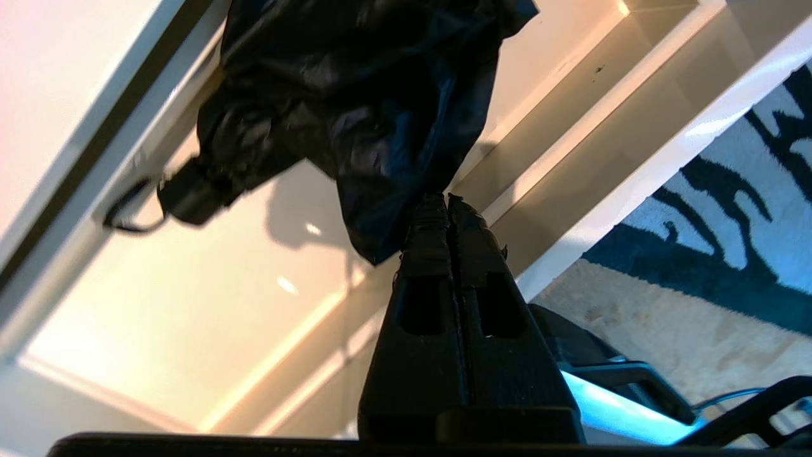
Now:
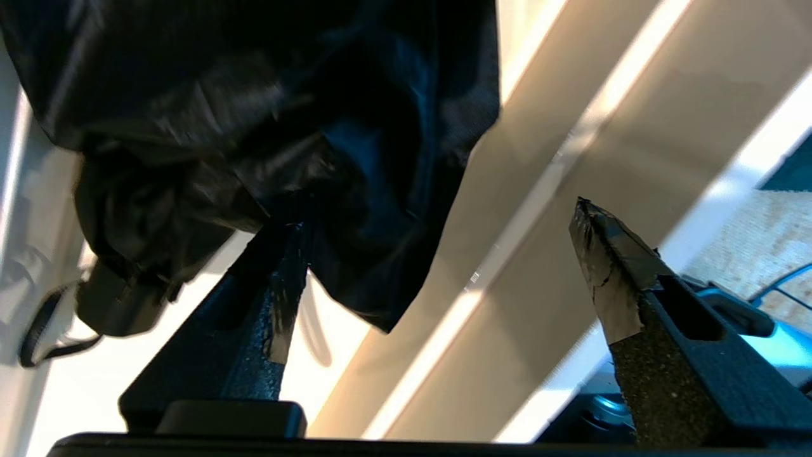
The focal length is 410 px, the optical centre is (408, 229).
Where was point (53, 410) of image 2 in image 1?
[91, 272]
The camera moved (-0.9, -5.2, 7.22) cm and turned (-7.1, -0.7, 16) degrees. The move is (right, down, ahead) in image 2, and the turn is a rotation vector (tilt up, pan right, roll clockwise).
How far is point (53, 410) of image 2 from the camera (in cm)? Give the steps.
Match in image 1: (91, 272)
Lens distortion: small
Corrected for the turn = (91, 272) rotated by (7.1, 0.7, -16) degrees = (121, 304)
Shift in y = 304 - 410 = -106 px
Pixels from centre = 304 - 229 = 75 px
Depth = (focal length * move down - pixels from centre * move ahead) / shift = (410 * (-5.2) - 75 * 7.22) / (-106) = (-2132 - 541.5) / (-106) = -2673.5 / (-106) = 25.2 cm
